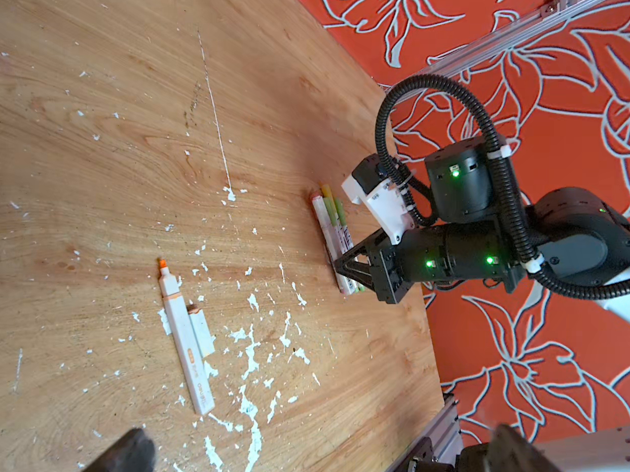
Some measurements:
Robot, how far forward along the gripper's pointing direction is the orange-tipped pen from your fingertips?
Roughly 0.151 m
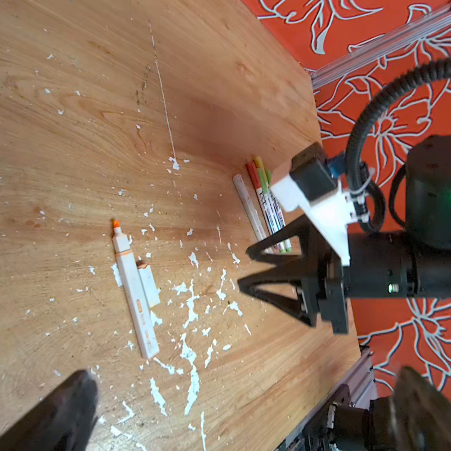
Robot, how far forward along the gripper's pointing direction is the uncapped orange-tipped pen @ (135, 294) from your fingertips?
Roughly 0.153 m
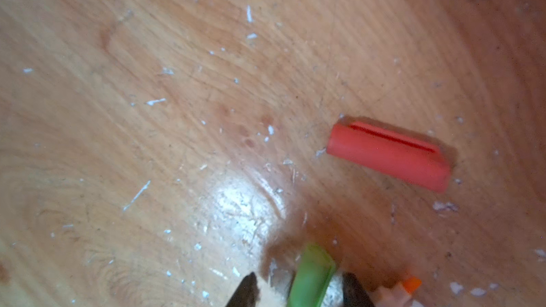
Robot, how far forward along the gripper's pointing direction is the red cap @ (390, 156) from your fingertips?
Roughly 0.010 m
